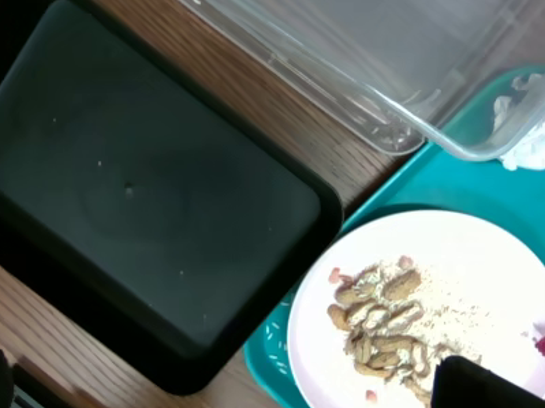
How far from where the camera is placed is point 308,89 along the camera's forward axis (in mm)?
318

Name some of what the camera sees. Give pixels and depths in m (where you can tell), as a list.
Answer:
- clear tub (441, 52)
- black tray (114, 204): 0.326 m

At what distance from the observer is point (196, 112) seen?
0.318m

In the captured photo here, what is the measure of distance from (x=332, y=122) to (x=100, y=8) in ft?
0.596

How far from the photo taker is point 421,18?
312mm

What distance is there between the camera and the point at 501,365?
33.4 cm

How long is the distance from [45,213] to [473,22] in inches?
13.12

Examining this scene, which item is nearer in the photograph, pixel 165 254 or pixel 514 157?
pixel 514 157

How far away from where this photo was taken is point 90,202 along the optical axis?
32.6cm

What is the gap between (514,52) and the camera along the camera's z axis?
314 millimetres

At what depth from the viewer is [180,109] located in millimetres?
318

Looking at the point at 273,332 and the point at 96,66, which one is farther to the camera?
the point at 273,332

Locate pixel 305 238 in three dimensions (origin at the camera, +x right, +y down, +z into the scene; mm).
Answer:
(23, 25, 330)

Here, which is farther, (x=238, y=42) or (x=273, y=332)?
(x=273, y=332)

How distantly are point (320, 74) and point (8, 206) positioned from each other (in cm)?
25.5

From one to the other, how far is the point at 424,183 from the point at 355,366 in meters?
0.142

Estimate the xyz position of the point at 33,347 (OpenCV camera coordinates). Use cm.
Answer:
(-19.8, 11.9, 34.5)

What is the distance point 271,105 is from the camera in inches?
12.60
